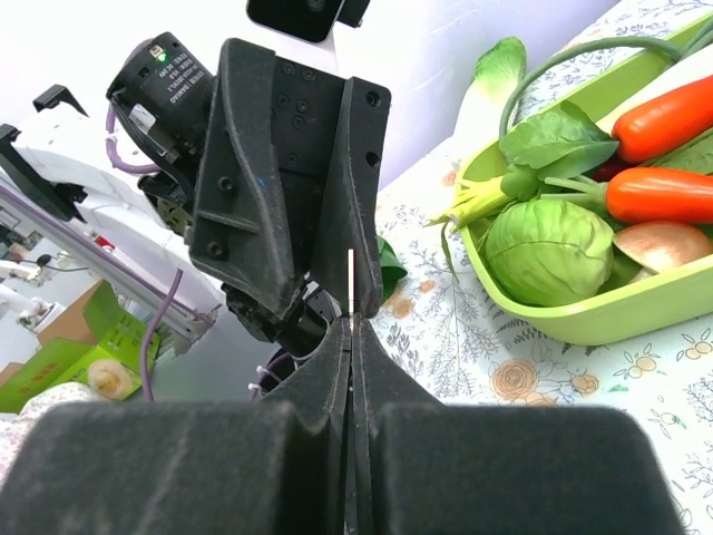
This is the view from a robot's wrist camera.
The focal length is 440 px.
<question>Given point (381,108) and point (607,404), return the one closer to the camera. Tell me briefly.</question>
<answer>Going with point (381,108).</answer>
<question>Depth comparison between point (70,41) and point (460,88): which is farther? Answer in a sentence.</question>
<answer>Point (460,88) sits farther back.</answer>
<question>Give me the range from the camera to point (429,124). (in inches) Tell me briefly.</question>
<answer>Somewhere near 30.5 in.</answer>
<question>How far away from the viewer does point (347,165) sit in inches? Answer in a sentence.</question>
<answer>It's roughly 7.6 in from the lens.</answer>
<question>Is point (478,225) less than 8 in out from the lens? (Y/N)</question>
<answer>N</answer>
<question>Based on this photo, what's the distance between point (429,124) and point (607,404) in inches? Tell me briefly.</question>
<answer>Straight line: 23.0 in.</answer>
<question>Determine the distance from point (70,41) to point (381,108). (in inches) Tell me briefly.</question>
<answer>Straight line: 21.8 in.</answer>
